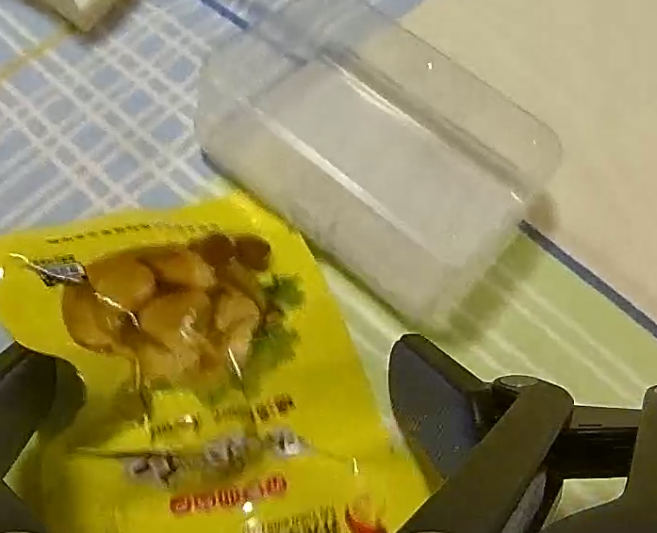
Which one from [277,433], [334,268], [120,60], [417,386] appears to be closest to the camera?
[417,386]

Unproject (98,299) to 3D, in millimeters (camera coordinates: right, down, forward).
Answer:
(-49, 8, 147)

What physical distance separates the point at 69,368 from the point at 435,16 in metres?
0.159

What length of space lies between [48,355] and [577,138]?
0.524 feet

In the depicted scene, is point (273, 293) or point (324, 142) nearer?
point (273, 293)

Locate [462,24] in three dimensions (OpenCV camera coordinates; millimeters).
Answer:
(45, -77, 219)

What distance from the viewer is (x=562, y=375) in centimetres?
17.2

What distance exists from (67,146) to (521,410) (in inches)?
5.71

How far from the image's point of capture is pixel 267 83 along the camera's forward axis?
19.7 cm

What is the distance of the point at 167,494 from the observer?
0.139m

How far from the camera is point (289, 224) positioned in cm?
17.9

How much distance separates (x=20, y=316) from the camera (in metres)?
0.142

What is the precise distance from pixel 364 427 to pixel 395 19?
13.2 cm

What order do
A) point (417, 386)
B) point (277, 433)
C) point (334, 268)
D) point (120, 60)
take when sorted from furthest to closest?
point (120, 60)
point (334, 268)
point (277, 433)
point (417, 386)

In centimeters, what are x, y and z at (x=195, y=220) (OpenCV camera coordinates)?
(-3.3, -1.1, 17.4)

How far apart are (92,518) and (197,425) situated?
0.098ft

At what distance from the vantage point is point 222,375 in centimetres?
14.7

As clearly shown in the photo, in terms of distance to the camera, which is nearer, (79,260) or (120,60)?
(79,260)

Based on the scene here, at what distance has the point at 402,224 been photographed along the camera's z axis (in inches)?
7.14

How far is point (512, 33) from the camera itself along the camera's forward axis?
0.721ft

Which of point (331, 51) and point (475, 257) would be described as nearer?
point (475, 257)

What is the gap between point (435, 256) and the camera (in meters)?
0.180

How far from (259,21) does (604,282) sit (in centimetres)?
12.9
